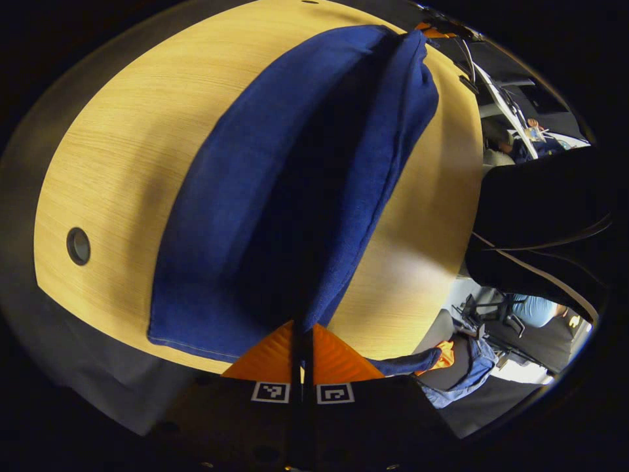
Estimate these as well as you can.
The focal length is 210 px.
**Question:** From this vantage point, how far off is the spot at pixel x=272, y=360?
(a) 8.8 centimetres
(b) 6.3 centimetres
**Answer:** a

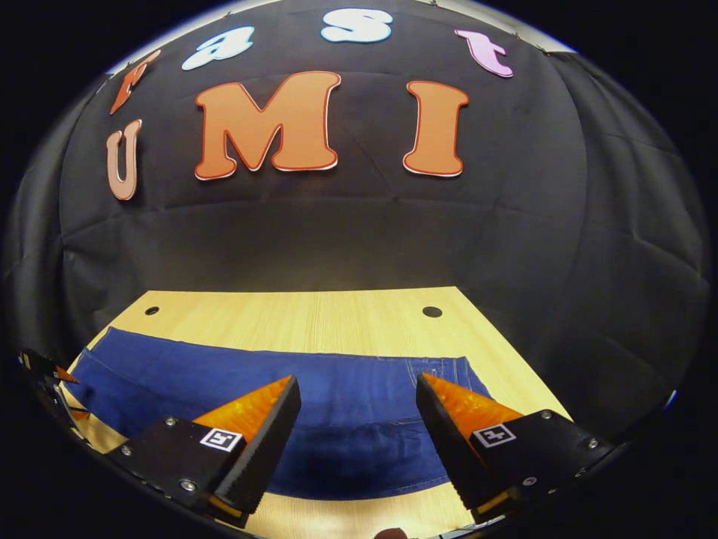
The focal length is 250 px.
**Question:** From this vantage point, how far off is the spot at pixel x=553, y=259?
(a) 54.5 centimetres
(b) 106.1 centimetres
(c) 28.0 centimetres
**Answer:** a

